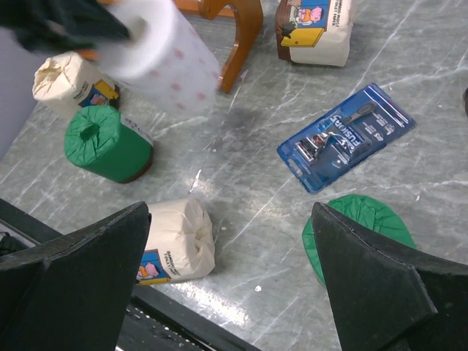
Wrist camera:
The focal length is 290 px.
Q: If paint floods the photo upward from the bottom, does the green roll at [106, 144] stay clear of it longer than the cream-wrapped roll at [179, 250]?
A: yes
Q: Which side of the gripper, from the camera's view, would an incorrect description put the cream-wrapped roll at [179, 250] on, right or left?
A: right
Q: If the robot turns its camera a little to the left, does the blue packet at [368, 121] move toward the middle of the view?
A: no
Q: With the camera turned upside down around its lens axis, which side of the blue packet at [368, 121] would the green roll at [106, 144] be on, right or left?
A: right
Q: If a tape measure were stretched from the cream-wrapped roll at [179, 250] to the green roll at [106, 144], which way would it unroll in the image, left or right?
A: left
